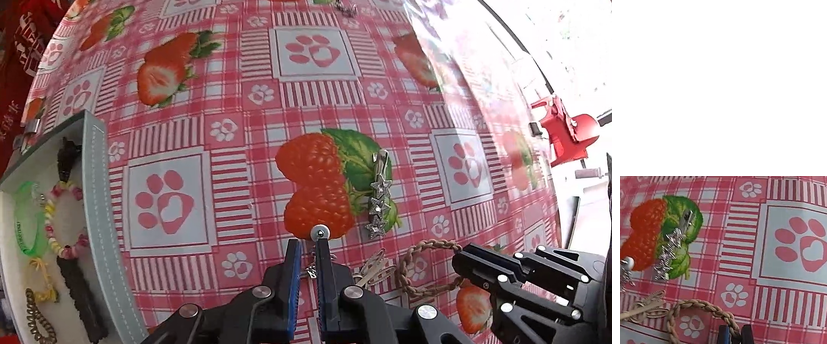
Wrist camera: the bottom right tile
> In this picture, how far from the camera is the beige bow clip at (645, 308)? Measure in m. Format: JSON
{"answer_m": 0.149}
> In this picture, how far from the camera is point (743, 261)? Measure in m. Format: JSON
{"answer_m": 0.146}
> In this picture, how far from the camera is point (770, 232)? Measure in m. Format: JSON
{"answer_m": 0.148}
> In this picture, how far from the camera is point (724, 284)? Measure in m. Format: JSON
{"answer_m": 0.144}
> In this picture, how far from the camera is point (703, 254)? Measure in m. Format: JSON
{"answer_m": 0.154}
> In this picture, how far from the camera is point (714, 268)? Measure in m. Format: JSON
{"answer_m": 0.149}
